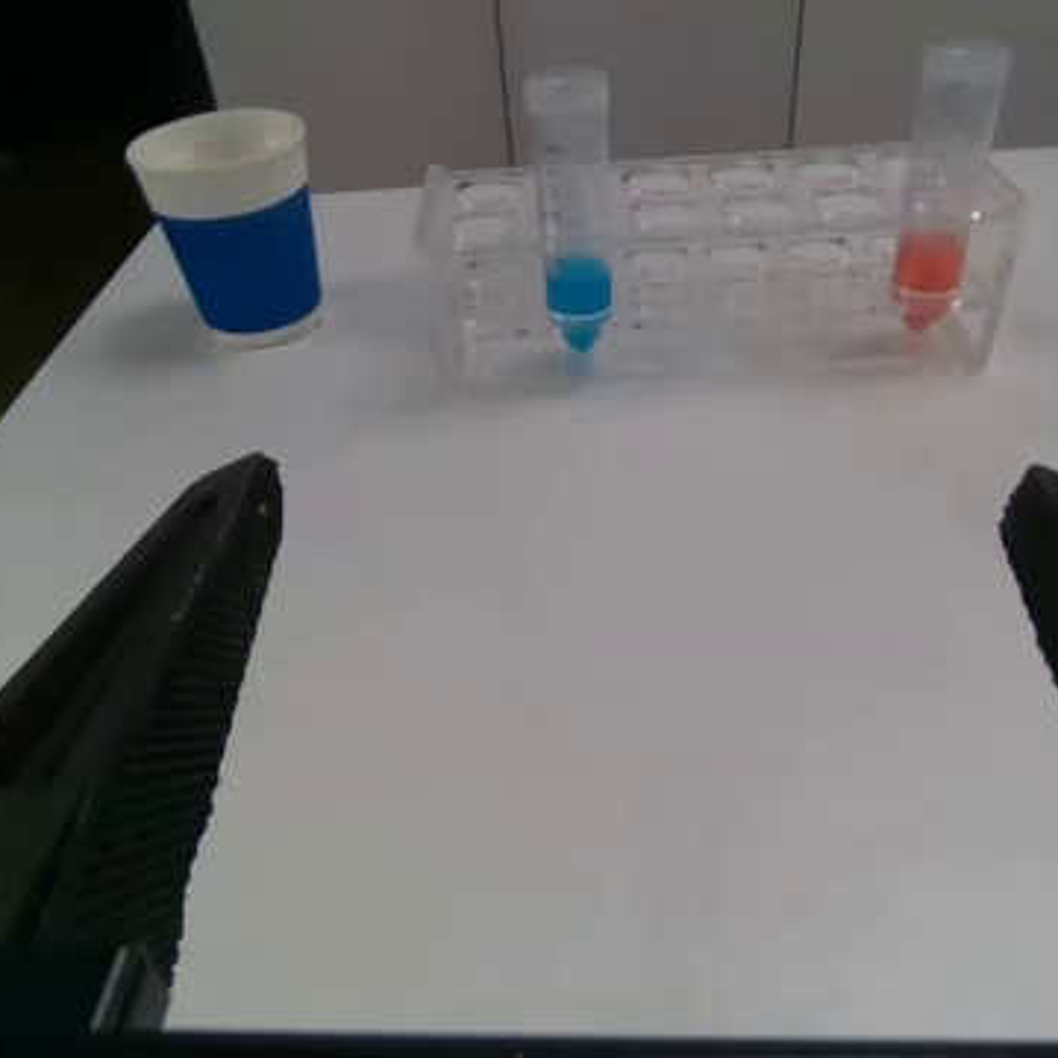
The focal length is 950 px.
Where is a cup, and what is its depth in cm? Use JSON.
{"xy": [248, 280], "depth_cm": 43.5}
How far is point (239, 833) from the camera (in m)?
0.26
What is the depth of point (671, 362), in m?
0.42
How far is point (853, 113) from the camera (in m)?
1.27
